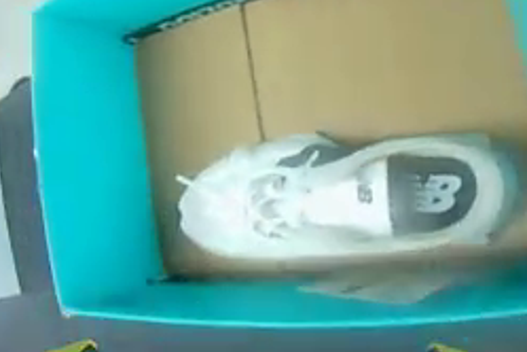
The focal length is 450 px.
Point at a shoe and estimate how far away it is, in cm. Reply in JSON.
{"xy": [303, 196], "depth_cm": 32.4}
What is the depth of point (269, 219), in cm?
33.7
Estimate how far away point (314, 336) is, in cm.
41.7
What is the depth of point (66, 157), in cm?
37.6
